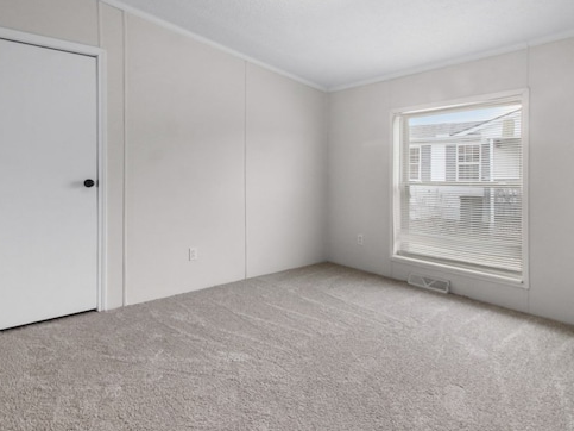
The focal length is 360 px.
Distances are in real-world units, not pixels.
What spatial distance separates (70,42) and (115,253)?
1.68 metres

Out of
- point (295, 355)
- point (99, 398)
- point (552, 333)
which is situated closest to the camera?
point (99, 398)

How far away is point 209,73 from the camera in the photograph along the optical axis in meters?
3.45

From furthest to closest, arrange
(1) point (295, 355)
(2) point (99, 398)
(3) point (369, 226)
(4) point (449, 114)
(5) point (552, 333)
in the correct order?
(3) point (369, 226) → (4) point (449, 114) → (5) point (552, 333) → (1) point (295, 355) → (2) point (99, 398)

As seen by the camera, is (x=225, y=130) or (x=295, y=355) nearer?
(x=295, y=355)

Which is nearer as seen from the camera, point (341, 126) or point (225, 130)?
point (225, 130)

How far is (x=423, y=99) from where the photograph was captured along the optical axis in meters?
3.70

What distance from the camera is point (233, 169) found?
3.71 m

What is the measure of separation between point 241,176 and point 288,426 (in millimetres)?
2601

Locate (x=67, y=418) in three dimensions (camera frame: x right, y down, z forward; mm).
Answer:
(-1005, 922, 1621)

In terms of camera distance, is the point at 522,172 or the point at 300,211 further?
the point at 300,211

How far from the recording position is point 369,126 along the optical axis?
418 centimetres

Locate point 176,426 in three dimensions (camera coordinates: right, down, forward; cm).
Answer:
(-49, 93, 160)

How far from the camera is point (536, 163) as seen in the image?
9.89 ft

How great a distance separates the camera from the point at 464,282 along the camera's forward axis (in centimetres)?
354

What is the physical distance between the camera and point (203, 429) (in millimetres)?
1594

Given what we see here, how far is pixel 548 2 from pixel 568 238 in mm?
1718

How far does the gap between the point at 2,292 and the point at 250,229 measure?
2.21m

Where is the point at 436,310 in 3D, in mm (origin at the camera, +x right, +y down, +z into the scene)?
(1261, 795, 3139)

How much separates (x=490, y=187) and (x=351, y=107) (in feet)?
5.90

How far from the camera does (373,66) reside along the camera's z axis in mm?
3758

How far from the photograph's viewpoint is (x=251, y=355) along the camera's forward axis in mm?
2267

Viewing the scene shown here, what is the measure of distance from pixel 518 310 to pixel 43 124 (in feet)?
13.4
